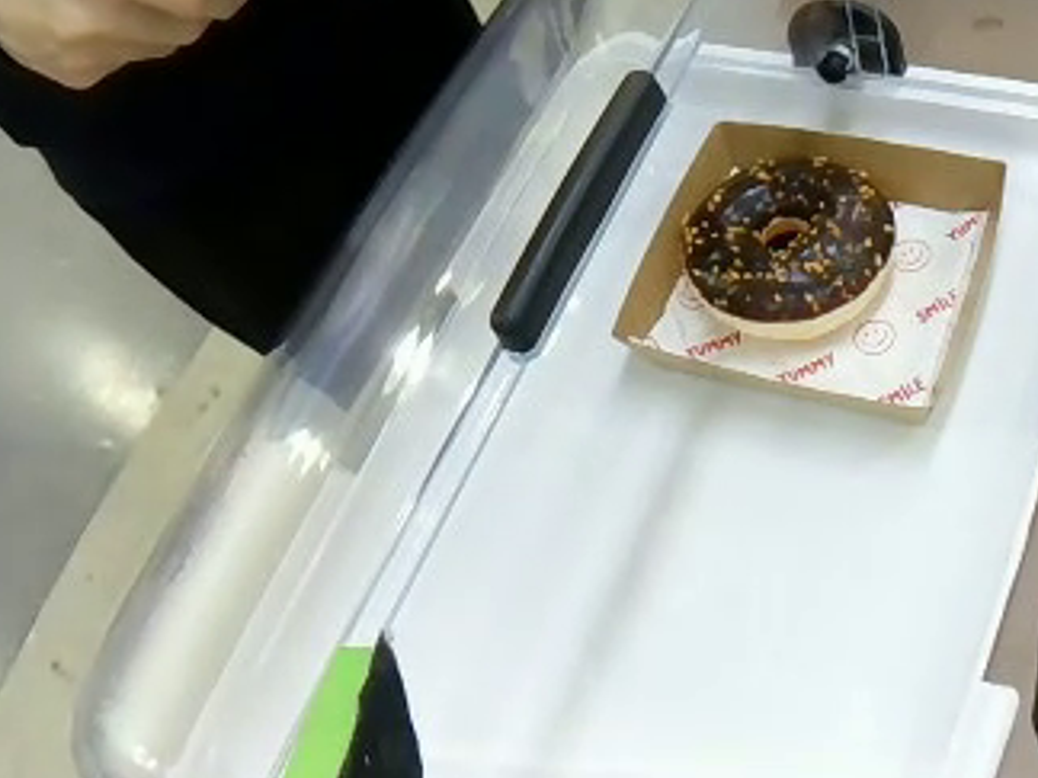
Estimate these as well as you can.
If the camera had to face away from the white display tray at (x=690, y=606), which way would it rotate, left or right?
left
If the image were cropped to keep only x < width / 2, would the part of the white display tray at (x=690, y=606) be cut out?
yes
